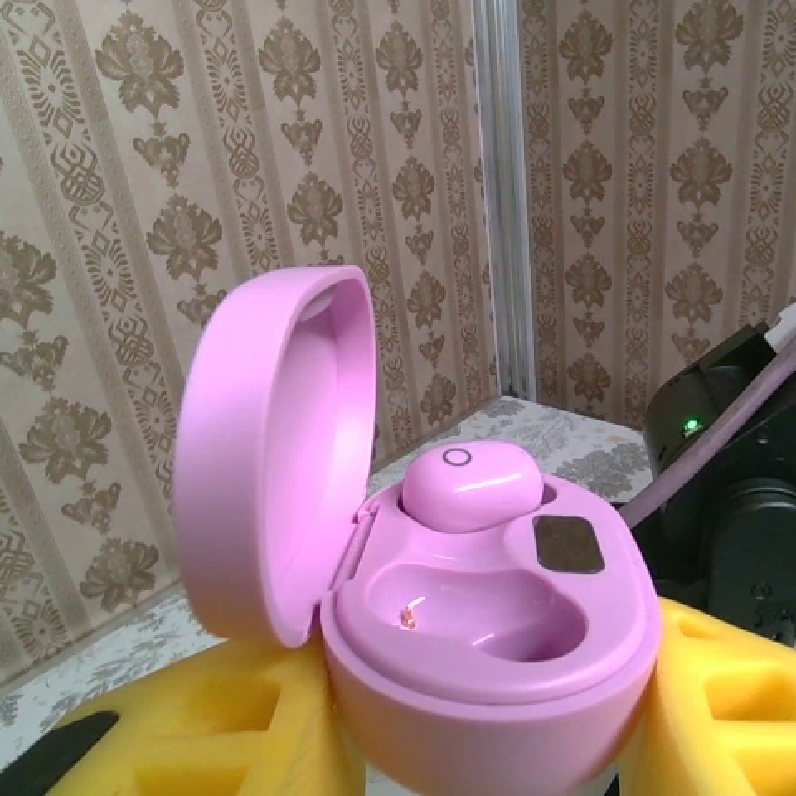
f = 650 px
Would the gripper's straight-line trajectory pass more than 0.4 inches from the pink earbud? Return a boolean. true
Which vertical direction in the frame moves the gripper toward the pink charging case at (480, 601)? up
